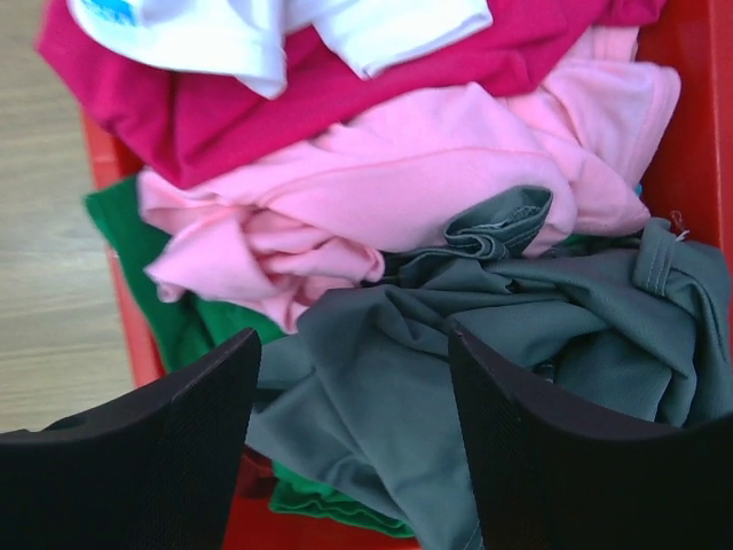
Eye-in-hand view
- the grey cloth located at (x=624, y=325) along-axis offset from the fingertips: 1.3 cm
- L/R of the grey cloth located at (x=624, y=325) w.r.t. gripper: Right
